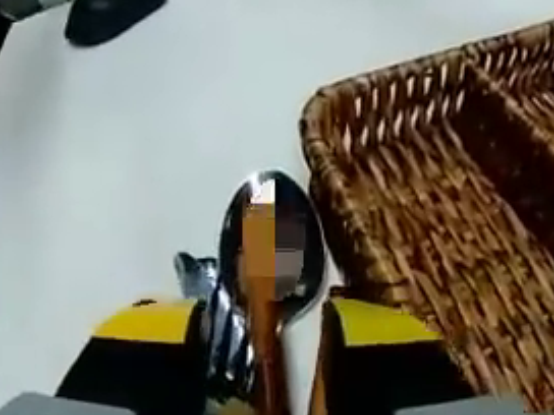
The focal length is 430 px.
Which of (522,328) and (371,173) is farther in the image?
(371,173)

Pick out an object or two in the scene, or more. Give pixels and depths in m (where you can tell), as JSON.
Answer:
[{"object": "black mouse", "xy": [115, 7], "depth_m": 0.321}, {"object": "wooden-handled spoon", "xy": [263, 245]}]

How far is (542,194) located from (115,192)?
0.688 ft

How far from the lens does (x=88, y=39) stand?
32.1 cm

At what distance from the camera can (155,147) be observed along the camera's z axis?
241 mm

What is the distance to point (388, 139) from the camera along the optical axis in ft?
0.68

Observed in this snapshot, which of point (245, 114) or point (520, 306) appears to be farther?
point (245, 114)

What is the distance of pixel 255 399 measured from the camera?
0.14 metres

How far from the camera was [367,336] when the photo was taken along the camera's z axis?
0.330 feet

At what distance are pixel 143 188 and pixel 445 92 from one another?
162mm

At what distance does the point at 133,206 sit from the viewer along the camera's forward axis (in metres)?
0.22

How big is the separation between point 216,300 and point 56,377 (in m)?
0.08

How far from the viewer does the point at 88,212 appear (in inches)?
8.56

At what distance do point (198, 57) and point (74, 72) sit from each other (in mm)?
107

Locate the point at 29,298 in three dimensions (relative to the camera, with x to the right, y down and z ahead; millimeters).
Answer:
(-121, 51, 188)

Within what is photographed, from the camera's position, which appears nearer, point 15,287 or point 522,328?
point 522,328

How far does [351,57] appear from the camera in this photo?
0.882 feet

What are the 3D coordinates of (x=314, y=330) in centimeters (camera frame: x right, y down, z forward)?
(1.5, 5.0, 16.8)
